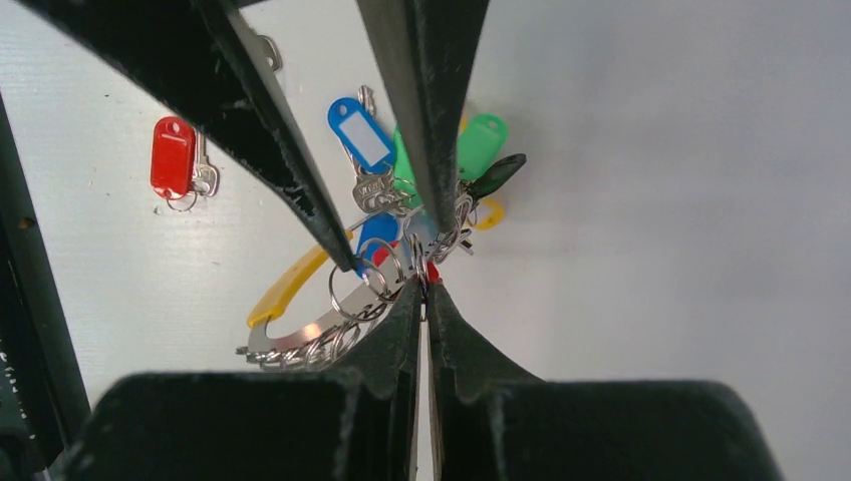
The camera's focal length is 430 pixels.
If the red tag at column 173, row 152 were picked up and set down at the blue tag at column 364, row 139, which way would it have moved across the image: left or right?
Right
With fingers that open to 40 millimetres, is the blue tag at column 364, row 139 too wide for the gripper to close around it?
No
